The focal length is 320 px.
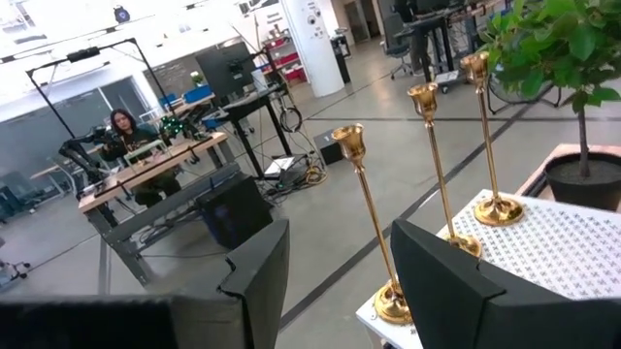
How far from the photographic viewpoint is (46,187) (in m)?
4.684

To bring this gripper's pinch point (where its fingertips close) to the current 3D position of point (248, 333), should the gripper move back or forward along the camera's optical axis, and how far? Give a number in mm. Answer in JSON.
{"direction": "back", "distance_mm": 47}

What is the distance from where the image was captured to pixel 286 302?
6.310 ft

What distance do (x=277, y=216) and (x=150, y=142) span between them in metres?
1.323

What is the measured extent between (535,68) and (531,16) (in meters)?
0.072

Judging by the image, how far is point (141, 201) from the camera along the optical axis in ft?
9.261

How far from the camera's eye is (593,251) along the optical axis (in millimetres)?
368

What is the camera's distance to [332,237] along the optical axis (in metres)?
2.357

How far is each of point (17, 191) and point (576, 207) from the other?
6225mm

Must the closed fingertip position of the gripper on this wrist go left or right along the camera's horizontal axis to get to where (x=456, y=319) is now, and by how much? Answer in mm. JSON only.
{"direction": "right", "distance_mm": 21}

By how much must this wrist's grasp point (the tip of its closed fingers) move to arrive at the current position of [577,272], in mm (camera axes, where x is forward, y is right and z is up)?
(243, 290, -89)

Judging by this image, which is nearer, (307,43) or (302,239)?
(302,239)

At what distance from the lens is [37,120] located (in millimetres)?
4459

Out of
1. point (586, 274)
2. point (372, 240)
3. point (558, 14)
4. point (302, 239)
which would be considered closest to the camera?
point (586, 274)

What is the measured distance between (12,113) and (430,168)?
5.518m

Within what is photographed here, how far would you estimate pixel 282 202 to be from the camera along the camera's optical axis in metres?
3.170

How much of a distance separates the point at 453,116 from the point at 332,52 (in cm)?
285.1

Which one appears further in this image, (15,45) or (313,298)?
(15,45)

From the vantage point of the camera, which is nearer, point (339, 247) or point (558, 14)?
point (558, 14)

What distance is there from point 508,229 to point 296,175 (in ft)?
10.200

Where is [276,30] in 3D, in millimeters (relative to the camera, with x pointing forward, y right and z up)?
(5494, -653, 2582)

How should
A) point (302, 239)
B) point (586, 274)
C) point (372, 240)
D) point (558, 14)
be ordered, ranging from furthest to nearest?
point (302, 239) → point (372, 240) → point (558, 14) → point (586, 274)

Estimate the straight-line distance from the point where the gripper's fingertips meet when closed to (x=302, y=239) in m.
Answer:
2.396

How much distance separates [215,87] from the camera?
3014mm

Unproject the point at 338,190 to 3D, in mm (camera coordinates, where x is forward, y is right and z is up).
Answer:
(2956, 234, -122)

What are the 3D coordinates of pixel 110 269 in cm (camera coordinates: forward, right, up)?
(315.6, -206.0, -94.0)

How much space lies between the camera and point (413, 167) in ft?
9.219
